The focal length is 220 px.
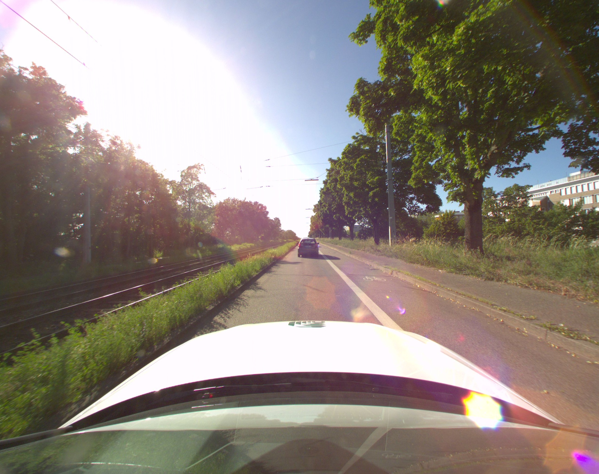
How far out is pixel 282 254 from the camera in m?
18.7

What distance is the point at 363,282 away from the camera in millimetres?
7364

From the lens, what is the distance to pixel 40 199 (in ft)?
49.1

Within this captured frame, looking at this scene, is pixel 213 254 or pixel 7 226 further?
pixel 213 254

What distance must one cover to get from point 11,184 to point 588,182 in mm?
121603

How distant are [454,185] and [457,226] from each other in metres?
41.1

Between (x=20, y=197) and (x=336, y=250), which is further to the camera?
(x=336, y=250)

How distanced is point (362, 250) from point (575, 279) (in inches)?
628

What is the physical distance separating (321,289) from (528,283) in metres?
5.33

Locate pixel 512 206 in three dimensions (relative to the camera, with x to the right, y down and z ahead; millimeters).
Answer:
(37471, -5200, 40178)

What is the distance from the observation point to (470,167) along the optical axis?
329 inches

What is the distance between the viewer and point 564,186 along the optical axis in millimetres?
76902

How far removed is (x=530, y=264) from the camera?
7.50m

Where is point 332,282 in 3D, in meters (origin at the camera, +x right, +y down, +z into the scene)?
(0.96, 1.54, 7.52)

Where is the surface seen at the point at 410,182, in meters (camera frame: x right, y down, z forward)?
(5.76, -2.86, 12.12)

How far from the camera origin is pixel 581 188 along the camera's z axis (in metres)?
72.2

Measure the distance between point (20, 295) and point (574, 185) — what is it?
397 ft

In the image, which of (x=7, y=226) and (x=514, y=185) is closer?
(x=7, y=226)

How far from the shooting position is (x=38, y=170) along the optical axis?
41.9 ft

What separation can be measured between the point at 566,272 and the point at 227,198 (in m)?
74.3

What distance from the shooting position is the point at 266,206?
245ft

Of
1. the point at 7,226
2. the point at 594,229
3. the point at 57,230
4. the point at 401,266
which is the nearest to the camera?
the point at 401,266

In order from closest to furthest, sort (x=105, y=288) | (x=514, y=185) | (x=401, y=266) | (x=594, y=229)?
1. (x=105, y=288)
2. (x=401, y=266)
3. (x=514, y=185)
4. (x=594, y=229)
